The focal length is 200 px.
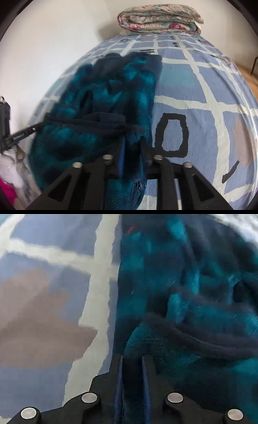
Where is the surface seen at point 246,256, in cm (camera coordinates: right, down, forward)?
(19.7, -10.1, 27.3)

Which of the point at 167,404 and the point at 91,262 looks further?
the point at 91,262

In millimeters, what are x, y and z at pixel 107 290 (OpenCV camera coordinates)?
(-22, -29, 203)

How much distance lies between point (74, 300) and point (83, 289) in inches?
0.67

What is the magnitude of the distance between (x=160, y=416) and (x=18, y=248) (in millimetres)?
233

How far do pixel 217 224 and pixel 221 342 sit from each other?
318 mm

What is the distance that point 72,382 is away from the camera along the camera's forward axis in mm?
146

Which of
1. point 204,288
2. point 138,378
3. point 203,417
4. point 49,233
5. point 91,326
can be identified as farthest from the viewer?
point 49,233

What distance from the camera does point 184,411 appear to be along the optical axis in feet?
0.222

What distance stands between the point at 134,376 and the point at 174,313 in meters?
0.063

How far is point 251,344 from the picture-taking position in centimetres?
15.0

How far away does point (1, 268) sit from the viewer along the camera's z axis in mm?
180

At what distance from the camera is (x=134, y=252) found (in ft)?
0.647

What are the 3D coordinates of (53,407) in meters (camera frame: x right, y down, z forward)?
(-0.057, 0.067, 0.131)

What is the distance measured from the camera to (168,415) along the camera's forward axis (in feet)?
0.230

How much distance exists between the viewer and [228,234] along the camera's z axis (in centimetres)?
33.3

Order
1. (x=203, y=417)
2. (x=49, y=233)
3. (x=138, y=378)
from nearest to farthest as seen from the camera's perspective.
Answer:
(x=203, y=417) → (x=138, y=378) → (x=49, y=233)

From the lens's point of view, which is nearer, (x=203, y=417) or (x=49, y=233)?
(x=203, y=417)

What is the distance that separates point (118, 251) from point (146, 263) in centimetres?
7.1

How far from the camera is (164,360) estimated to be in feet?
0.432

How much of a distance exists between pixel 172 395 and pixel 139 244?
16.7 centimetres

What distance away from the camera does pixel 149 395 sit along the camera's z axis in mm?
81

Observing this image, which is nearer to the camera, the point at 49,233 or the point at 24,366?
the point at 24,366
